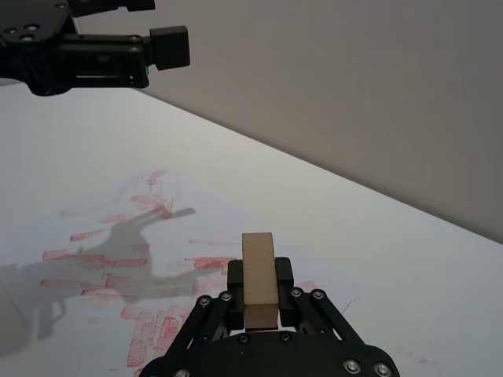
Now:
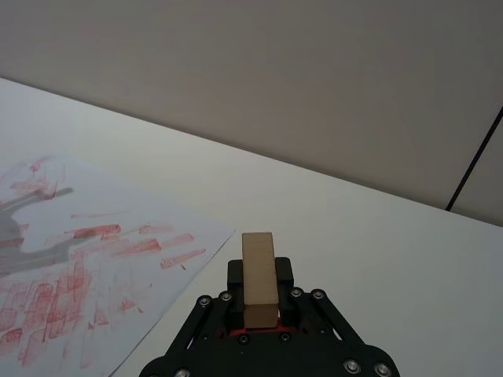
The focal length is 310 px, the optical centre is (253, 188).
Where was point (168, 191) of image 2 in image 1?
[284, 225]
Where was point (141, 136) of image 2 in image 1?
[249, 157]
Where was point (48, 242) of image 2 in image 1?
[169, 267]
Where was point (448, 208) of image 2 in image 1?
out of view
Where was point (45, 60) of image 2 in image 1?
[161, 71]
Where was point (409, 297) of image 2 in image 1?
out of view
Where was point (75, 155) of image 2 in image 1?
[187, 172]
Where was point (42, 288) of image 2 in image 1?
[168, 322]
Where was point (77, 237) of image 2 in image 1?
[198, 267]
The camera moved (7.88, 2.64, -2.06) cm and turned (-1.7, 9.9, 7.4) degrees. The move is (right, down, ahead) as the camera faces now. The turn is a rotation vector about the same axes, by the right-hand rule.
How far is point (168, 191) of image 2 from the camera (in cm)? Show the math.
Match in image 1: (284, 225)
Lens distortion: small
Corrected for the turn = (284, 225) rotated by (1.7, -9.9, -7.4) degrees = (234, 215)
Disparity in x = 234 − 168 = 66 px
Pixels from centre = 234 − 253 = -19 px
Depth = (focal length × move right − pixels from centre × move ahead) ÷ disparity = (310 × 7.88 − (-19) × (-2.06)) ÷ 66 = (2442.8 − 39.14) ÷ 66 = 2403.66 ÷ 66 = 36.4 cm
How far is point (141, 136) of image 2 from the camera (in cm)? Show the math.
Match in image 1: (249, 157)
Lens distortion: small
Corrected for the turn = (249, 157) rotated by (1.7, -9.9, -7.4) degrees = (190, 151)
Disparity in x = 190 − 141 = 49 px
Pixels from centre = 190 − 253 = -63 px
Depth = (focal length × move right − pixels from centre × move ahead) ÷ disparity = (310 × 7.88 − (-63) × (-2.06)) ÷ 49 = (2442.8 − 129.78) ÷ 49 = 2313.02 ÷ 49 = 47.2 cm
